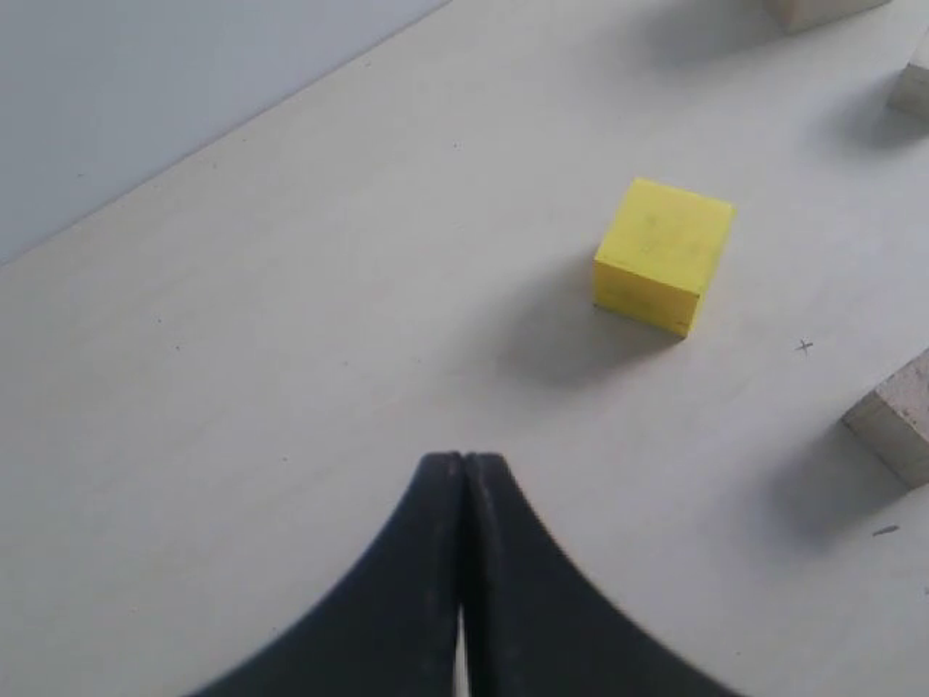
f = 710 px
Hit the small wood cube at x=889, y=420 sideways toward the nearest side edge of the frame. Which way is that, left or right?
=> Right.
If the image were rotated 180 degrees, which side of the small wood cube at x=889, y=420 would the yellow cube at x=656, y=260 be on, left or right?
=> Right.
